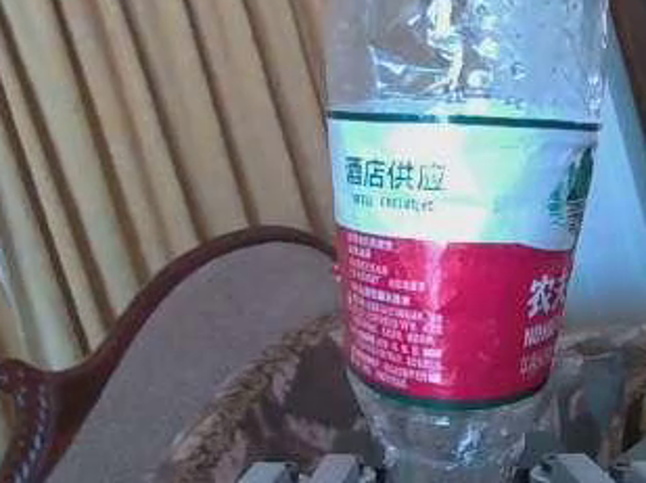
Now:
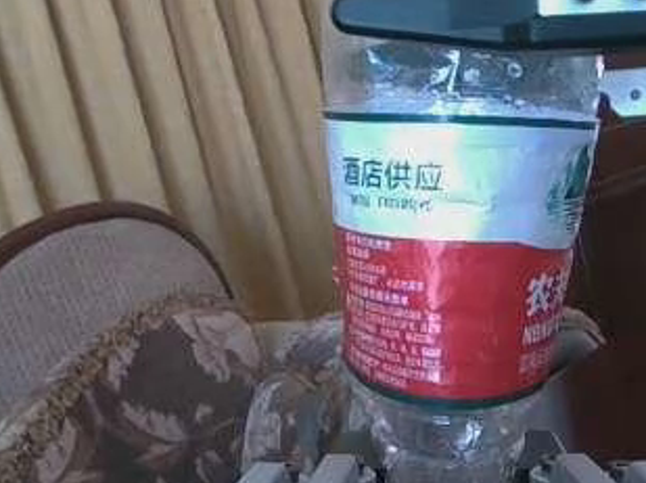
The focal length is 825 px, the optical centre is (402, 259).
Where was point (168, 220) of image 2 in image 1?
[317, 243]
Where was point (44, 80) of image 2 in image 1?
[196, 115]
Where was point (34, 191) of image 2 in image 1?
[190, 220]
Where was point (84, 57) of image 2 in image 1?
[231, 92]
